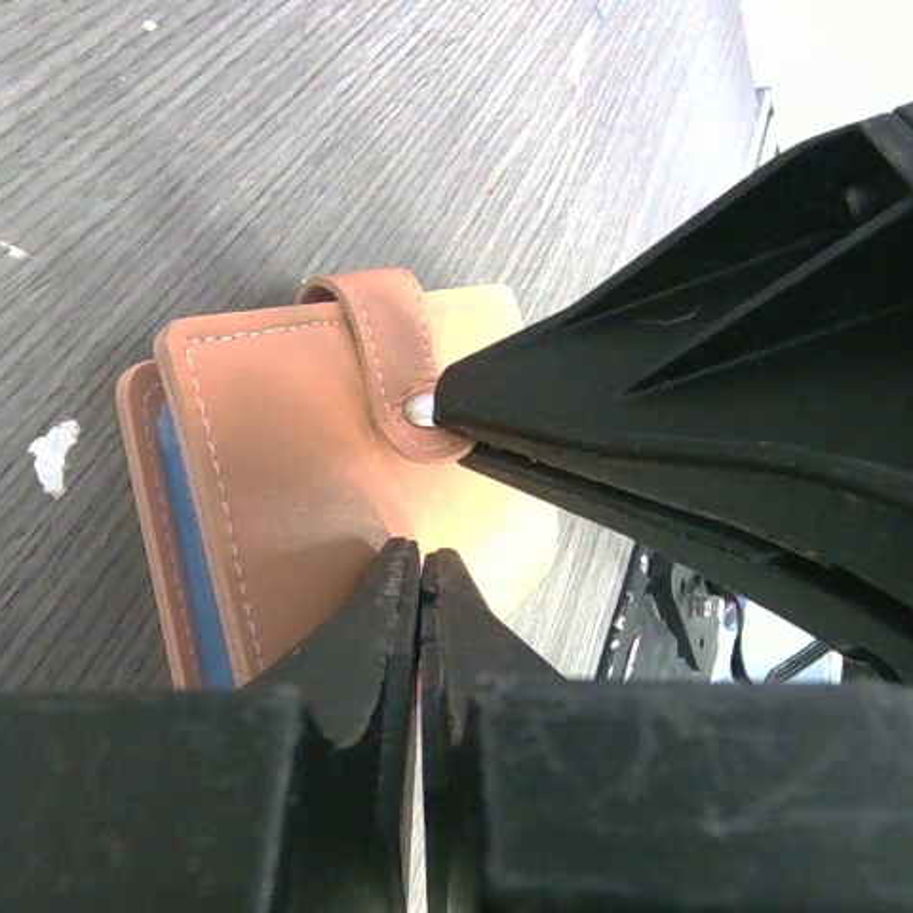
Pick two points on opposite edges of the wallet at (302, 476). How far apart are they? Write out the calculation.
True size ≈ 5.7 cm
Opposite edges: (137, 510), (470, 443)
Size in the image = √((470 - 137)² + (510 - 443)²) = 340 px
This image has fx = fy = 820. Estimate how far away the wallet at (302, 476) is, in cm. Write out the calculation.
Depth = focal length · true size / size in the image = 820 · 5.7 / 340 = 13.7 cm
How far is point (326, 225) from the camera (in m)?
0.160
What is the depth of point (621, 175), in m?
0.305
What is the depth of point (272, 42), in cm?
14.8
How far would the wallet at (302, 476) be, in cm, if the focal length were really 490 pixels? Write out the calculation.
Depth = focal length · true size / size in the image = 490 · 5.7 / 340 = 8.2 cm
